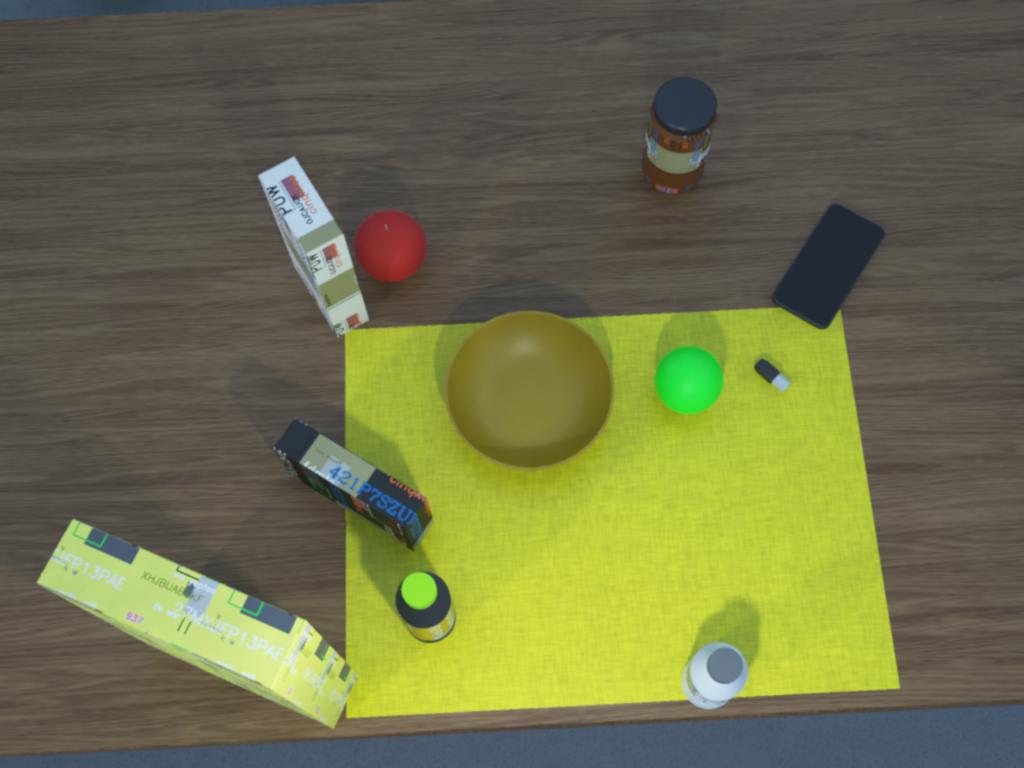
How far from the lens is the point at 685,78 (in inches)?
50.12

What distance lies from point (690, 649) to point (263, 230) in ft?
2.09

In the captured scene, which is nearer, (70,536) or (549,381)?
(70,536)

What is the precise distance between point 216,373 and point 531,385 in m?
0.33

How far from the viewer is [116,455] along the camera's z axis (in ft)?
4.18

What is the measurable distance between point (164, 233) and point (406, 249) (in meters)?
0.29

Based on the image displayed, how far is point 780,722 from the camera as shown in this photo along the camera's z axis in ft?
6.56

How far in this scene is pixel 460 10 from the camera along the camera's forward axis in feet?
4.80

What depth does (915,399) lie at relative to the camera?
128.5 centimetres

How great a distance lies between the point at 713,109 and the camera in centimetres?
125.9

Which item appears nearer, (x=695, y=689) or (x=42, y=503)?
(x=695, y=689)

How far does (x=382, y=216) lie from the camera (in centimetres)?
129.3

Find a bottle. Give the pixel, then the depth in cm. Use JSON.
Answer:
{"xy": [714, 675], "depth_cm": 107.3}

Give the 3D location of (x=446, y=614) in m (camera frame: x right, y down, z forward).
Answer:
(-0.059, 0.209, 1.125)

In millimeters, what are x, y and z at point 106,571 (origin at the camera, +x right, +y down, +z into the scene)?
(-302, 139, 923)

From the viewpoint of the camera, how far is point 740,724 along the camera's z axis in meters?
2.00

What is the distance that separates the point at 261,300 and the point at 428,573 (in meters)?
0.39

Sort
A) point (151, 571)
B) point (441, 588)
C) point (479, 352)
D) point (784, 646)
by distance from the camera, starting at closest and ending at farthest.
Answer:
1. point (151, 571)
2. point (441, 588)
3. point (784, 646)
4. point (479, 352)

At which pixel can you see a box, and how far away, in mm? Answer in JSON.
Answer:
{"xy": [315, 245], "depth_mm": 1136}
